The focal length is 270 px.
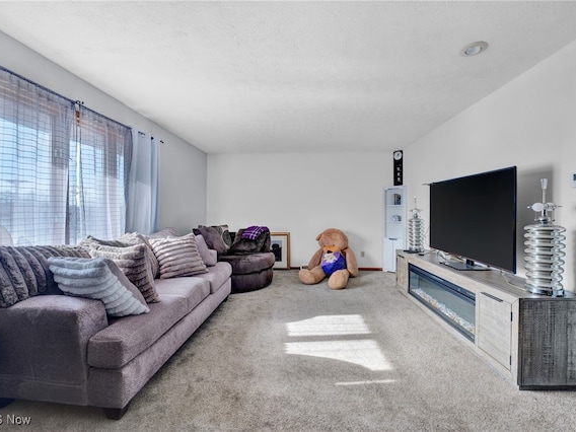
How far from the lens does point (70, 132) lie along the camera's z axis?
2.39 meters

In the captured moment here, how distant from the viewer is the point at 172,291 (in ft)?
7.69

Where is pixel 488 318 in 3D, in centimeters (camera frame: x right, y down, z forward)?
(150, 77, 193)

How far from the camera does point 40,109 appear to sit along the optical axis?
2128mm

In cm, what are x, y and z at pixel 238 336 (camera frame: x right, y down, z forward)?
(-45, 111, 249)

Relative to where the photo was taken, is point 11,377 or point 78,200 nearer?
point 11,377

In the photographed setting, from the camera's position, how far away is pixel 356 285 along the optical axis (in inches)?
165

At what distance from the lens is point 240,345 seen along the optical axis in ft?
7.60

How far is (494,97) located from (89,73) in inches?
149

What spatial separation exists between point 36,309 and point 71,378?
42cm

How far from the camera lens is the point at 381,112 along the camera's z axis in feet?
10.4

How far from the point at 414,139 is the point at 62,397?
4.94 meters

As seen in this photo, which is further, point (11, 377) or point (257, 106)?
point (257, 106)

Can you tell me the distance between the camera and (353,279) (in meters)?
4.57

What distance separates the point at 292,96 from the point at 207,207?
3470 millimetres

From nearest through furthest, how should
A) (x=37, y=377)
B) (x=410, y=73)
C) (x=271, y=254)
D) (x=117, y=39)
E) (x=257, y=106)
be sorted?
(x=37, y=377) → (x=117, y=39) → (x=410, y=73) → (x=257, y=106) → (x=271, y=254)

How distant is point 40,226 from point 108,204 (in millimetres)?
758

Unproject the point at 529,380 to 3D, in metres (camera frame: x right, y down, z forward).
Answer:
(1.55, 1.06, 1.65)

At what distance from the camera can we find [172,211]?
4.22 metres

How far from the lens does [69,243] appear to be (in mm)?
2381

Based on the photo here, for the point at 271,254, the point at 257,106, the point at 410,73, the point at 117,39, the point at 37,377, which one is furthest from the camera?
the point at 271,254

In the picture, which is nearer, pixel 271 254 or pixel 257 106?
pixel 257 106

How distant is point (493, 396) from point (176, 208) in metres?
4.29
